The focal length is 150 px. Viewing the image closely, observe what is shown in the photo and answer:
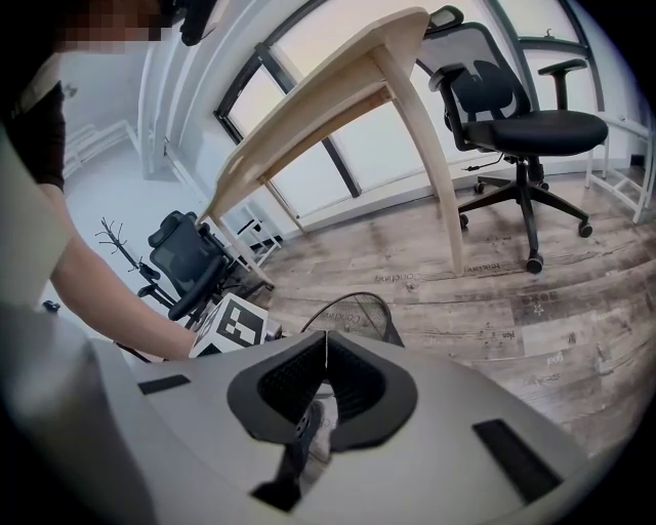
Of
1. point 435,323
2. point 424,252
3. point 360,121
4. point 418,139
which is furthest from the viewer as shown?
point 360,121

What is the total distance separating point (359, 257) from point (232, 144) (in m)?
1.805

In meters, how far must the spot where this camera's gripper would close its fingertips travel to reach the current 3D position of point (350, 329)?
0.548

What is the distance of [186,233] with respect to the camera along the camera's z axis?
107.2 centimetres

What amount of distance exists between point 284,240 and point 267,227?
280 mm

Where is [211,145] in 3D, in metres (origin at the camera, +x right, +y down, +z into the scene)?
(-1.230, -1.178, 1.166)

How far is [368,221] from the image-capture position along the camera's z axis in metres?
1.127

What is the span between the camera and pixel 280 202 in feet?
4.881

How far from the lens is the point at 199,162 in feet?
4.499

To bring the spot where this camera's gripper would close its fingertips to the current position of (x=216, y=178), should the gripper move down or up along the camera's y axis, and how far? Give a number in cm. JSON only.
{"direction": "up", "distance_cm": 36.0}

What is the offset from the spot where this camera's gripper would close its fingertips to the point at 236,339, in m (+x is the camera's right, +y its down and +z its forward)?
(-0.087, 0.029, 0.026)

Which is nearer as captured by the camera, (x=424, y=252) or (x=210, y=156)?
(x=424, y=252)

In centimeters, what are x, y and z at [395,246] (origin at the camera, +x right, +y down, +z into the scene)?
(35.0, -6.3, 79.7)

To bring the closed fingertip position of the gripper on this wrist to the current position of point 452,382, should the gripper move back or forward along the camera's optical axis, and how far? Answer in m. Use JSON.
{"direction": "back", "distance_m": 0.062}

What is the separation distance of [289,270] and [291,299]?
352 mm

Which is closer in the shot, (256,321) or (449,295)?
(256,321)

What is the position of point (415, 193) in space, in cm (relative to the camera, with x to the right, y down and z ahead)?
(60.3, -45.8, 96.8)

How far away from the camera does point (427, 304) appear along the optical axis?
1.625ft

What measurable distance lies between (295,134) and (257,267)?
3.159ft

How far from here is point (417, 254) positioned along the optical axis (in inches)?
26.61

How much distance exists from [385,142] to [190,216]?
2043 mm

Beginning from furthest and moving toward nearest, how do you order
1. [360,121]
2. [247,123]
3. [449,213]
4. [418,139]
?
[247,123] > [360,121] > [449,213] > [418,139]

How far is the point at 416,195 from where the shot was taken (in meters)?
0.975

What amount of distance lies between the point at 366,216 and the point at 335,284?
2.156 ft

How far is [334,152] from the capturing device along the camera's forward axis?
1.227m

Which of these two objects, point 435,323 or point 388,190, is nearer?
point 435,323

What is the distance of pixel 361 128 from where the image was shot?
1.061 meters
